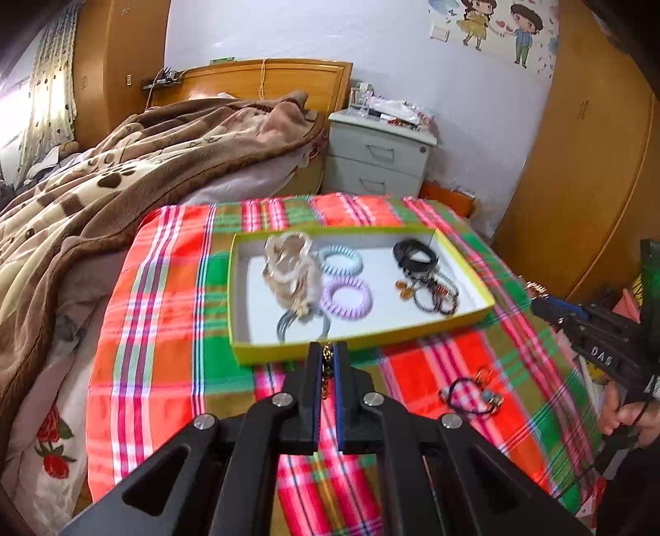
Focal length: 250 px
Which has the larger distance to the camera, point [394, 162] or point [222, 270]? -> point [394, 162]
Need the camera-distance difference: point [455, 172] minus point [177, 372]. I need it in cm. -> roughly 99.5 centimetres
What's farther from the viewpoint: point [363, 96] or point [149, 400]? -> point [363, 96]
Please report the distance between the lens and point [238, 404]. I need it in cm. -> roughly 17.7 centimetres
